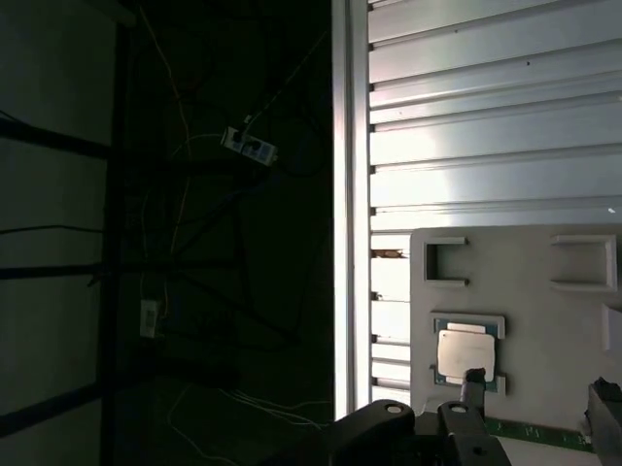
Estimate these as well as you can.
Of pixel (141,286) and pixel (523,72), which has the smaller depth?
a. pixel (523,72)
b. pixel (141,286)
a
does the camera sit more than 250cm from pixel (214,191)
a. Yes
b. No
b
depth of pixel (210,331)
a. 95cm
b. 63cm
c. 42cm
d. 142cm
d
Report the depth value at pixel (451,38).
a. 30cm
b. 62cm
a
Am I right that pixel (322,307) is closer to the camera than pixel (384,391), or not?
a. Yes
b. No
b
